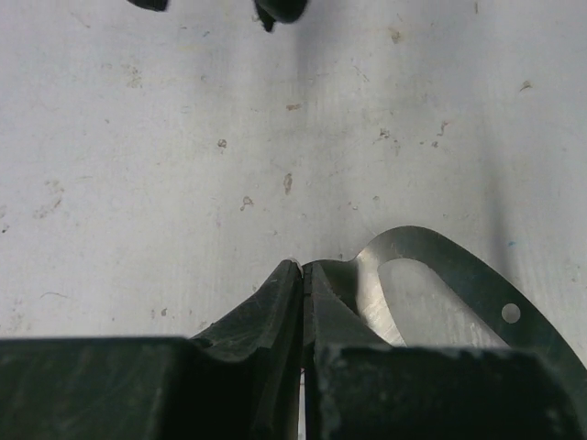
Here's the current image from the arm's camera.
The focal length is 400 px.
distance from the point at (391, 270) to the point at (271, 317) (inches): 4
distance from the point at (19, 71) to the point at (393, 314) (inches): 11
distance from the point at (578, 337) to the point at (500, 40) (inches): 6
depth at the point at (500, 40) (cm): 19
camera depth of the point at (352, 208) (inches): 8
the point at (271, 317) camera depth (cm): 9
